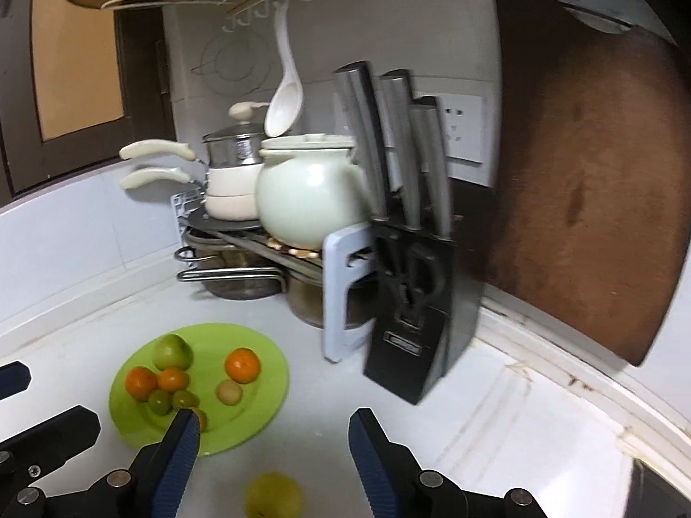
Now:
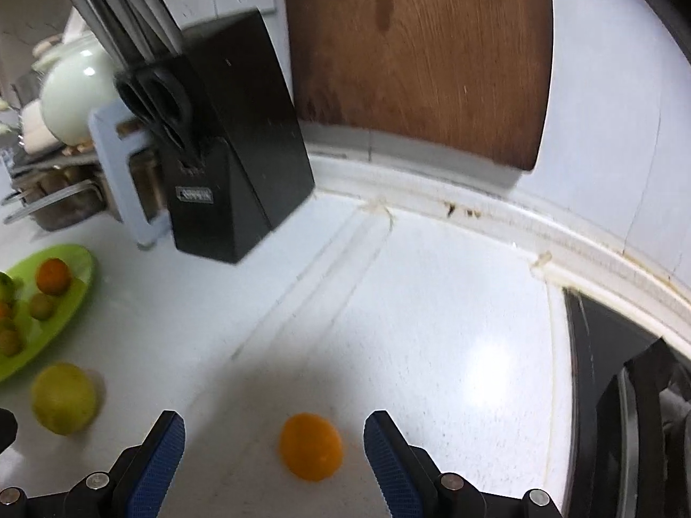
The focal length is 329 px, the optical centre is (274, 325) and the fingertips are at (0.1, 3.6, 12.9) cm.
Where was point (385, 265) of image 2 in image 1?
[522, 429]
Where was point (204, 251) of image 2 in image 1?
[391, 385]
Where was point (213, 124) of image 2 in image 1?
[445, 301]
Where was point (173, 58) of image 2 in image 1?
[439, 240]
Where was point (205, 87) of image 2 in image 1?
[454, 273]
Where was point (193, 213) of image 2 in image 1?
[393, 353]
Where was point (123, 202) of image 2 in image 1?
[332, 324]
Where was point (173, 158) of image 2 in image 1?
[392, 305]
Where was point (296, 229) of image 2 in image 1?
[460, 378]
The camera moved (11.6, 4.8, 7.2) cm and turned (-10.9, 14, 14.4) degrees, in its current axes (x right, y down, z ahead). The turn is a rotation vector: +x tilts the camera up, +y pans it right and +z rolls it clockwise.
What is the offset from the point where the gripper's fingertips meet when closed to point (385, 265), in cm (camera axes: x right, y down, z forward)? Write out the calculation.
Same point in image 1: (522, 429)
Lens distortion: too large to triangulate
Depth by eye ≈ 28.5 cm
Right of the camera ≈ 10.1 cm
Down from the camera ≈ -5.4 cm
Offset = (right, down, depth) - fingertips = (10.1, -5.4, 28.5) - (0.1, 3.6, 12.9) = (10.0, -9.0, 15.6) cm
Would the fingertips close on that exact spot? no
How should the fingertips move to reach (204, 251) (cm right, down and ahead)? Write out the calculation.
Same point in image 1: (391, 385)
Lens distortion: too large to triangulate
Depth by eye ≈ 31.1 cm
Right of the camera ≈ -6.9 cm
Down from the camera ≈ -7.3 cm
Offset = (right, down, depth) - fingertips = (-6.9, -7.3, 31.1) - (0.1, 3.6, 12.9) = (-7.0, -10.9, 18.2) cm
Would the fingertips close on that exact spot? no
